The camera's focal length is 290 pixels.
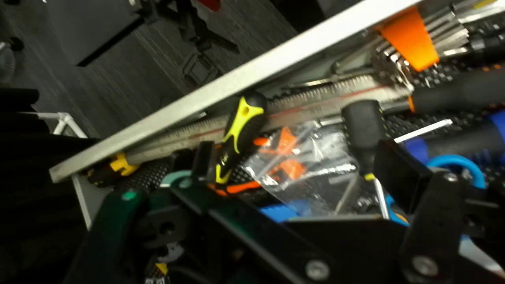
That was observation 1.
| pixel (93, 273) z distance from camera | 7.1 cm. |
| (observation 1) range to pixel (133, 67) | 147.0 cm. |
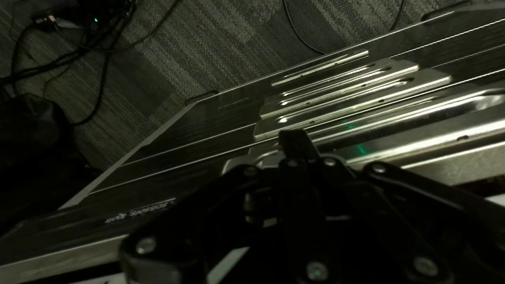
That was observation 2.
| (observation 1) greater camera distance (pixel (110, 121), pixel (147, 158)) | Pixel (110, 121). |
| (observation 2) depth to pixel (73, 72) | 116.4 cm. |
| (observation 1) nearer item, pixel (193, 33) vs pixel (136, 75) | Pixel (193, 33). |
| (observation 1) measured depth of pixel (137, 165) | 36.8 cm. |
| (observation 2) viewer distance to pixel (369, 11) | 99.6 cm. |
